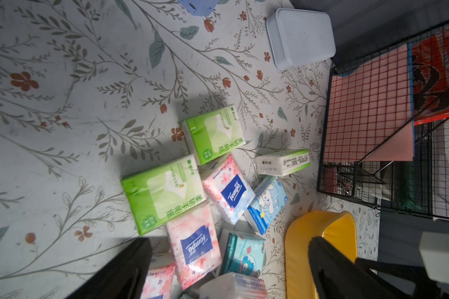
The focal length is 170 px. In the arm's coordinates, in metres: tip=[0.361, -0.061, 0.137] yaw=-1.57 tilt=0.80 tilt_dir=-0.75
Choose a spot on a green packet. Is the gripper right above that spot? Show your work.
Green packet: at (164, 190)
Where the gripper would land: (174, 210)
Gap right in the picture ~ -0.010 m
Gap up in the picture ~ 0.019 m
Picture right, in the arm's axes = (cos(yaw), sin(yaw)) = (cos(-1.57), sin(-1.57)) = (0.001, -1.000)
Picture up, in the arm's axes = (-sin(yaw), cos(yaw)) = (1.000, 0.001)
Move = gap right * picture right + gap up * picture up = -0.010 * (0.001, -1.000) + 0.019 * (1.000, 0.001) = (0.019, 0.010) m
Goal = tip + move = (0.361, -0.061) + (0.019, 0.010) = (0.380, -0.051) m
Distance to move = sqrt(0.019**2 + 0.010**2) = 0.021 m
Lined up (within 0.02 m)? 0.021 >= 0.02, so no
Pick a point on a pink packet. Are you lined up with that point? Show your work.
Pink packet: at (191, 230)
Where the gripper would land: (174, 210)
Gap right in the picture ~ 0.019 m
Gap up in the picture ~ -0.023 m
Picture right, in the arm's axes = (cos(yaw), sin(yaw)) = (cos(-1.57), sin(-1.57)) = (0.001, -1.000)
Picture up, in the arm's axes = (-sin(yaw), cos(yaw)) = (1.000, 0.001)
Move = gap right * picture right + gap up * picture up = 0.019 * (0.001, -1.000) + (-0.023) * (1.000, 0.001) = (-0.023, -0.019) m
Goal = tip + move = (0.361, -0.061) + (-0.023, -0.019) = (0.338, -0.080) m
Distance to move = sqrt((-0.023)**2 + (-0.019)**2) = 0.030 m
Lined up (within 0.02 m)? 0.030 >= 0.02, so no
